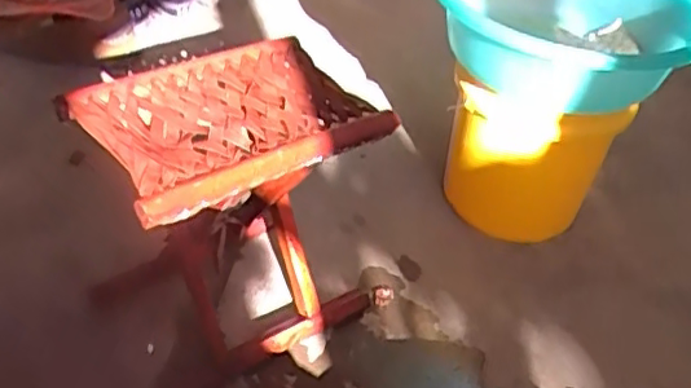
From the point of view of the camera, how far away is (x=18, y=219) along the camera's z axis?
1152mm

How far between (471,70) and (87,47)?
2.567 ft

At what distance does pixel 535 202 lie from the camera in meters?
1.144

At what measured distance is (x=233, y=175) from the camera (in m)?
0.707

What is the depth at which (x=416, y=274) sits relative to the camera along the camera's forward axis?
1105 mm

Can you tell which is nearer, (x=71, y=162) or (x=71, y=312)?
(x=71, y=312)

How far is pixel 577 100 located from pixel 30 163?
3.005 ft

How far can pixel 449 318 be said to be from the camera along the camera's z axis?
1.031m

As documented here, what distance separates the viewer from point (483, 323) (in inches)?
40.79

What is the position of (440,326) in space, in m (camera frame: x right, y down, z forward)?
(0.134, 0.187, 1.019)

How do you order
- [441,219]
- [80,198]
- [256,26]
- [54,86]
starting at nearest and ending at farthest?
[80,198]
[441,219]
[54,86]
[256,26]

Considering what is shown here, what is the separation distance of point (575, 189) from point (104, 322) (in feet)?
2.309

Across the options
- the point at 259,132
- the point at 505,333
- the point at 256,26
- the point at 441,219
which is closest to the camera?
the point at 259,132

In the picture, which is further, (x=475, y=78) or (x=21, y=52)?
(x=21, y=52)

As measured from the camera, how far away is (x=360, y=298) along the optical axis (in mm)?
1009

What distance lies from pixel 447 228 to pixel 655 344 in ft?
1.289

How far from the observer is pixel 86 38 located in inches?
56.32

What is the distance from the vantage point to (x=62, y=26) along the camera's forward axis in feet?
4.710

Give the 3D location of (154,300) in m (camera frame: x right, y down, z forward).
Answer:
(-0.252, 0.141, 0.954)

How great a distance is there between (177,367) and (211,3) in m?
0.950

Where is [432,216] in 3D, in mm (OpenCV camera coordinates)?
(159, 41, 1313)

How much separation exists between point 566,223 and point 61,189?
823 mm

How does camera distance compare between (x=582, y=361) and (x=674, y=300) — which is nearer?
(x=582, y=361)
